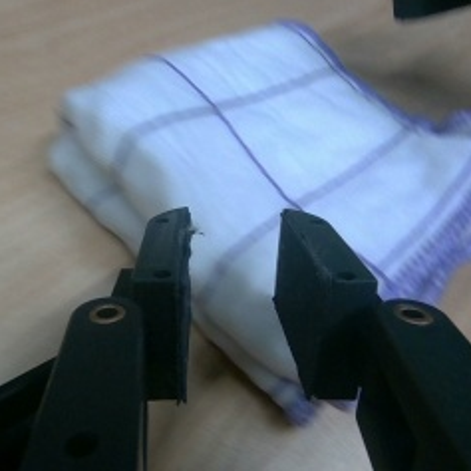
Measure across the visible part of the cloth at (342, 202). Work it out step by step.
Actual size: about 13.3 cm
Edge pixels: (193, 46), (436, 300)
Apparent size = sqrt((436 - 193)^2 + (300 - 46)^2) = 352 px
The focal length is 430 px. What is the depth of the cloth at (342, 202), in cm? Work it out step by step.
Distance from the camera = focal length * actual size / apparent size = 430 * 13.3 / 352 = 16.2 cm
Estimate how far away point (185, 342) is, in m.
0.08
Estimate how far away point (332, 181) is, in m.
0.15
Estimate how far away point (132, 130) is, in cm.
13.9
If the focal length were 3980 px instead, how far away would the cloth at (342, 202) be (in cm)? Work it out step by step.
Distance from the camera = focal length * actual size / apparent size = 3980 * 13.3 / 352 = 150.4 cm
